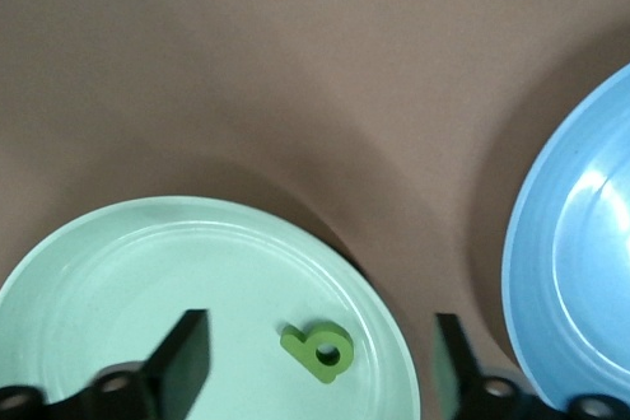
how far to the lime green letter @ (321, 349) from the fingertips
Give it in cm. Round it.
7 cm.
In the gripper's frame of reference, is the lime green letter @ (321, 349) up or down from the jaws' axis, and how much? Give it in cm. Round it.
Down by 3 cm.
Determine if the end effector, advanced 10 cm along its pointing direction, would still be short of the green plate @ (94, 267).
No.
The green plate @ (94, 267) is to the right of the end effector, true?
No.
